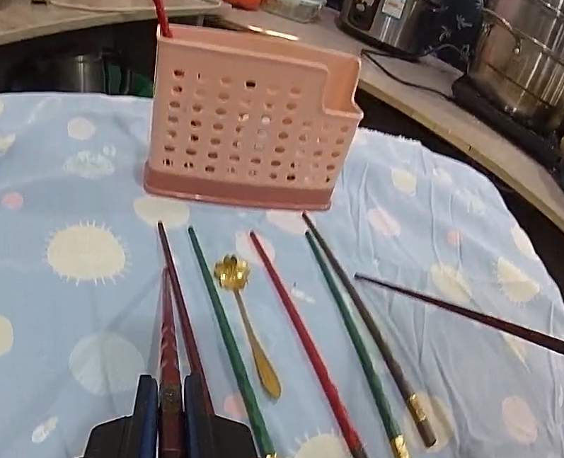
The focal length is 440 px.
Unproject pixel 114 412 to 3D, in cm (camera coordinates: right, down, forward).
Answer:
(-9.4, 10.7, 22.4)

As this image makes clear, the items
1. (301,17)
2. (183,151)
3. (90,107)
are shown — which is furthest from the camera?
(301,17)

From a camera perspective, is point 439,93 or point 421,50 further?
point 421,50

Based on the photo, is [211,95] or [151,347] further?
[211,95]

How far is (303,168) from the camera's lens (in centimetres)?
40.3

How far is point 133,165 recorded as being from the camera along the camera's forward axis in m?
0.411

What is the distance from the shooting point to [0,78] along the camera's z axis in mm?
759

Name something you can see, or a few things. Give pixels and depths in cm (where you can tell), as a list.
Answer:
- dark red chopstick (169, 351)
- pink perforated utensil holder (251, 125): 36.0 cm
- blue spotted cloth (0, 324): 23.6 cm
- gold spoon (251, 330): 30.4 cm

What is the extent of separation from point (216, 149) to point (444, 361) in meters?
0.263

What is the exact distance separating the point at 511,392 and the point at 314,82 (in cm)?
31.4

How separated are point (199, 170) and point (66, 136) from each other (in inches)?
6.00

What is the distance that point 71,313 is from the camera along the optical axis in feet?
0.863

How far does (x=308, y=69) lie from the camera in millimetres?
335

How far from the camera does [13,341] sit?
0.759 feet

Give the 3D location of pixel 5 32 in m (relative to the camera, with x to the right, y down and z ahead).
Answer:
(-0.371, -0.298, 0.487)

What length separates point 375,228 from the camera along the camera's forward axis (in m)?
0.444

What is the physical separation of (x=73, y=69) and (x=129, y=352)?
73.6 centimetres

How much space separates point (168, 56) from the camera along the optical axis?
31.2cm
